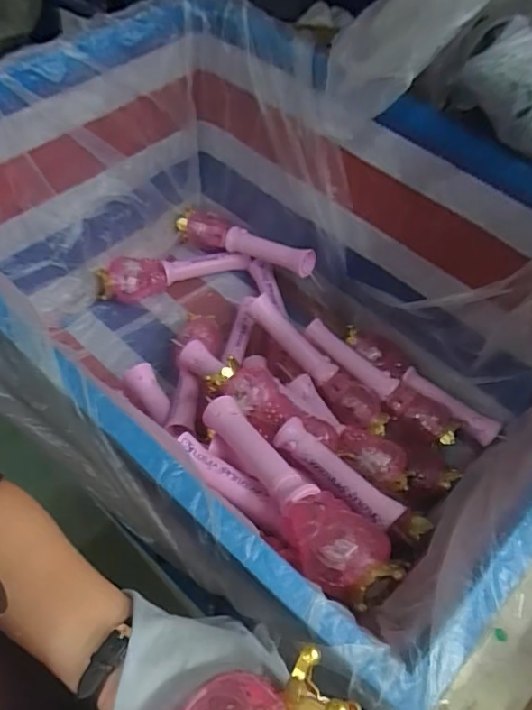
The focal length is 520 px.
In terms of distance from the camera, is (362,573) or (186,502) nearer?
(186,502)

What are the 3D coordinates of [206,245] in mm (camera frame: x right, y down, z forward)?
(-129, -203, 1077)

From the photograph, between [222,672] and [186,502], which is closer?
[222,672]

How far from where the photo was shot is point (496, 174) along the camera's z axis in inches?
28.08

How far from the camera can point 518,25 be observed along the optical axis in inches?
25.83

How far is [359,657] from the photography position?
1.060 ft

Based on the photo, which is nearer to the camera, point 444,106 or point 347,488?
point 347,488

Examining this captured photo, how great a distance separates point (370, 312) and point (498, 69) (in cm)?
41.2

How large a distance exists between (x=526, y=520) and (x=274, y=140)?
729 millimetres

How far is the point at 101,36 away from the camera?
76.7 cm

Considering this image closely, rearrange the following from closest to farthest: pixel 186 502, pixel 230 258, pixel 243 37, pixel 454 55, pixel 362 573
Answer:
1. pixel 186 502
2. pixel 362 573
3. pixel 454 55
4. pixel 243 37
5. pixel 230 258

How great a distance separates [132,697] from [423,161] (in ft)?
2.42

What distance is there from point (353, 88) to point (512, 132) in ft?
0.63

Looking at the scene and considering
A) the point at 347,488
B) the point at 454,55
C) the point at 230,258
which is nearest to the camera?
the point at 347,488

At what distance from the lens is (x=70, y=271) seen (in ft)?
3.08

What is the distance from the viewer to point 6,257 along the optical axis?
0.83 m

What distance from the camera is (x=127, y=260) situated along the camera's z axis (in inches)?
39.54

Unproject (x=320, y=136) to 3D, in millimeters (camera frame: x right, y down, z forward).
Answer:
(71, -303, 821)

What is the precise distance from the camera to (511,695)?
0.35 meters

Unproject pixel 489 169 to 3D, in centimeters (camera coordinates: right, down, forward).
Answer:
(27.4, -22.1, 72.4)

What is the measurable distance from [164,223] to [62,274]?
0.24 meters

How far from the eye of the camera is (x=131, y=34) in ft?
2.59

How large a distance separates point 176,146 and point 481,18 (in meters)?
0.50
